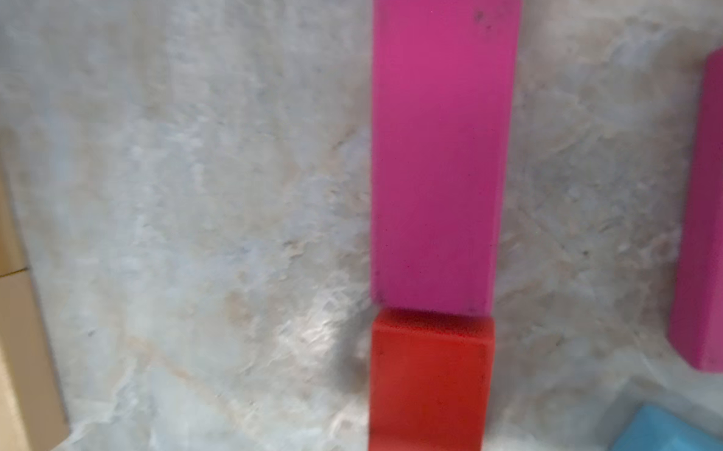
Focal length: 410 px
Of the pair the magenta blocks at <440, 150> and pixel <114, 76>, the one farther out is pixel <114, 76>.
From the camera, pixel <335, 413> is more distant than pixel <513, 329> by 0.020 metres.
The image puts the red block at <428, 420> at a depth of 0.097 metres.
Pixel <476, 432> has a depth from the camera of 0.094 metres.
